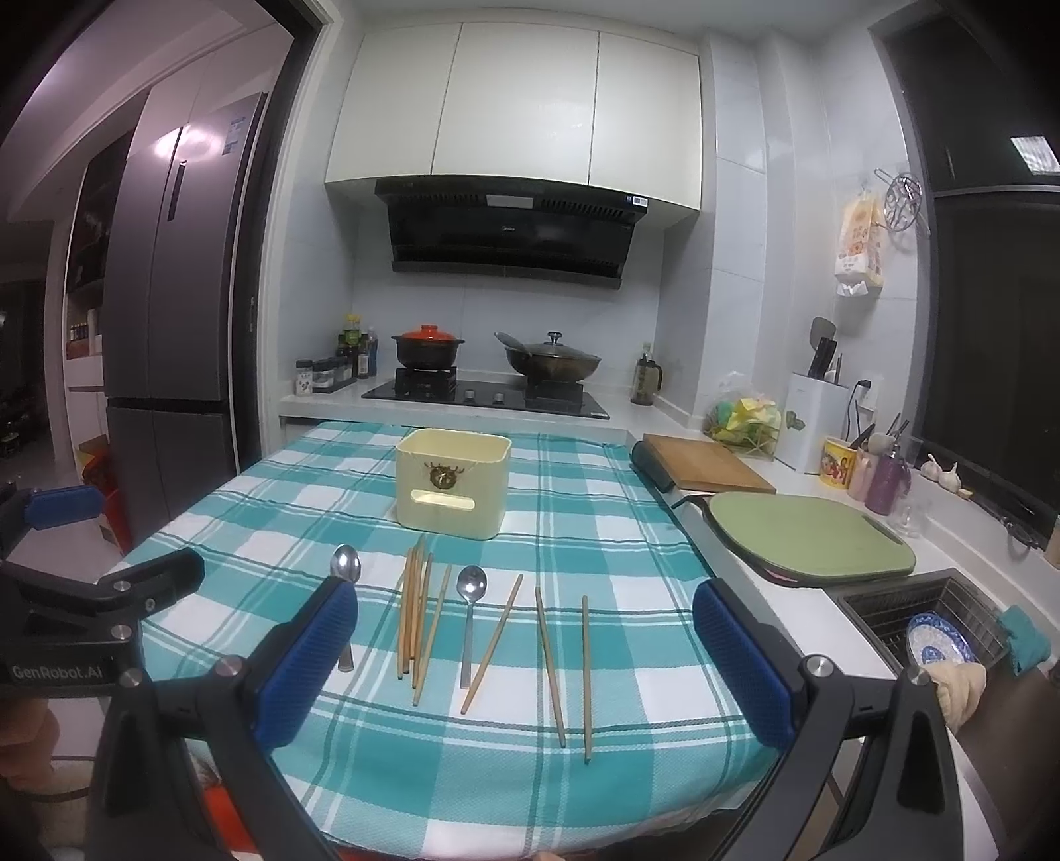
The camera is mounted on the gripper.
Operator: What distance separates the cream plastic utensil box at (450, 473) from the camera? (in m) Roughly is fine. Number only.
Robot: 0.56
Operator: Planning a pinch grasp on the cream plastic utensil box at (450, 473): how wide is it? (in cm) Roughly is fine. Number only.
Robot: 16
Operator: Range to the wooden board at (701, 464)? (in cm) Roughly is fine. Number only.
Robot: 78
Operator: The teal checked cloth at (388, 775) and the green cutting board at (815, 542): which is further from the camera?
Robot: green cutting board
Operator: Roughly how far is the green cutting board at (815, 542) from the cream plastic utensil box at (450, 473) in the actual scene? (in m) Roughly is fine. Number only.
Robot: 0.55
